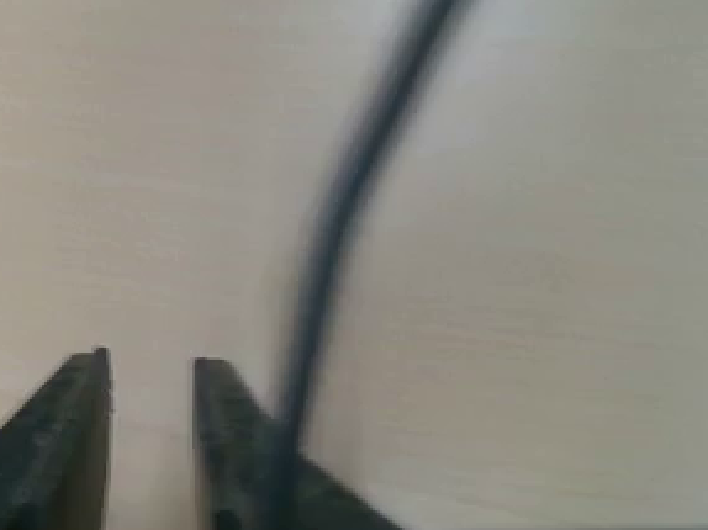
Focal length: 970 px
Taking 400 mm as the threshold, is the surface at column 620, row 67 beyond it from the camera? no
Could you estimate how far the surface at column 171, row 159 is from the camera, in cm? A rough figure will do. The surface at column 171, row 159 sits about 22 cm away.
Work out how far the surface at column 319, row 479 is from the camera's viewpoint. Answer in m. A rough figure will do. Depth: 0.10 m.
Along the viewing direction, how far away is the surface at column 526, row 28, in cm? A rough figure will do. 21 cm.
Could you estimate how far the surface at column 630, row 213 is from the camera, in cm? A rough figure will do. The camera is 20 cm from the surface at column 630, row 213.
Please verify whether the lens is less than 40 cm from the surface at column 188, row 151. yes
